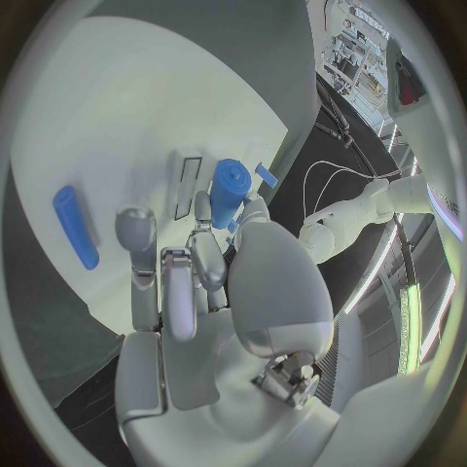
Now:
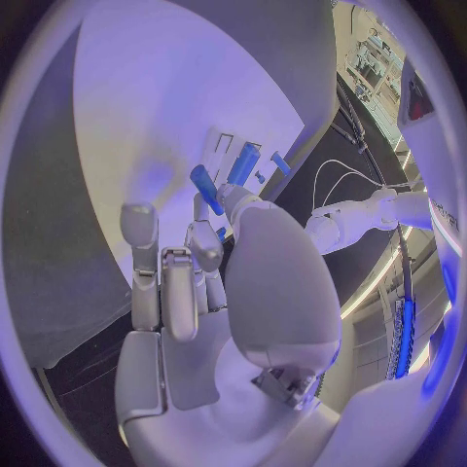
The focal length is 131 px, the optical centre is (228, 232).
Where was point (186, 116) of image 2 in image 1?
[136, 146]
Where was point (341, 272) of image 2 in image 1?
[339, 272]
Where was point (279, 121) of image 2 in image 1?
[259, 130]
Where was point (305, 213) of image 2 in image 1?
[297, 223]
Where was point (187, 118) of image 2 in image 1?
[138, 148]
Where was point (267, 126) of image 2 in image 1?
[245, 139]
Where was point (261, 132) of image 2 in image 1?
[238, 146]
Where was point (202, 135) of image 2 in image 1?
[163, 164]
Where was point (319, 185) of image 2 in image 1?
[308, 190]
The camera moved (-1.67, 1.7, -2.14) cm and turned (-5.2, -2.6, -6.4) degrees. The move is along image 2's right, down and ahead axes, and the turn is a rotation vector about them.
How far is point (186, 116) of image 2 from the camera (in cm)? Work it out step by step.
Match in image 1: (136, 146)
Lens distortion: too large to triangulate
Estimated depth ~ 8.3 cm
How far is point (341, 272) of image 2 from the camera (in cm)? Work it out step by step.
Match in image 1: (339, 272)
Lens distortion: too large to triangulate
Estimated depth ~ 78.6 cm
